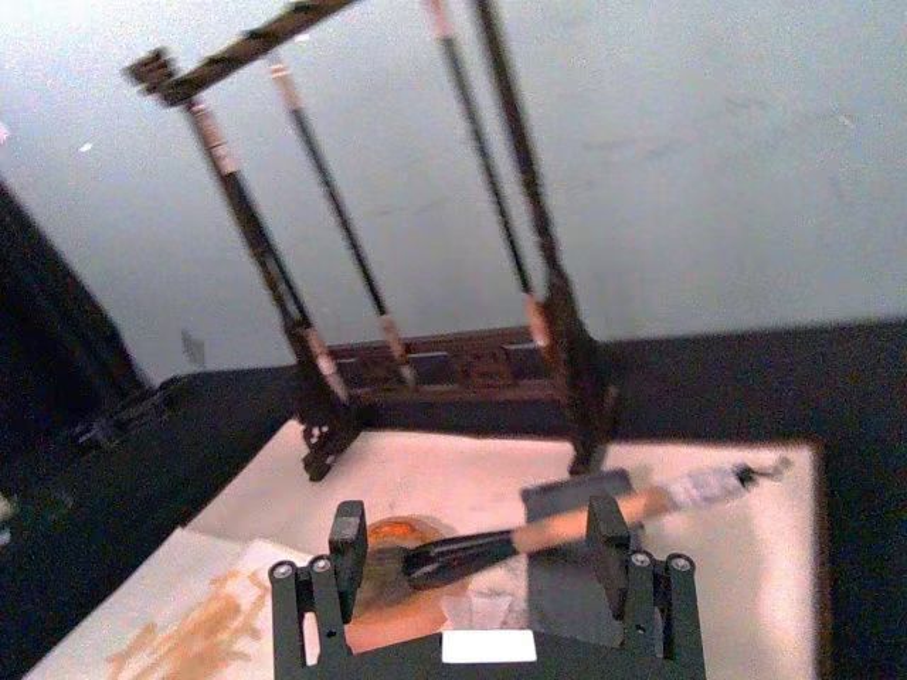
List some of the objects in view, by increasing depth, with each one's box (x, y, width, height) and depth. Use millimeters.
calligraphy brush: [357, 456, 435, 153]; 319 mm
calligraphy brush: [125, 48, 224, 354]; 412 mm

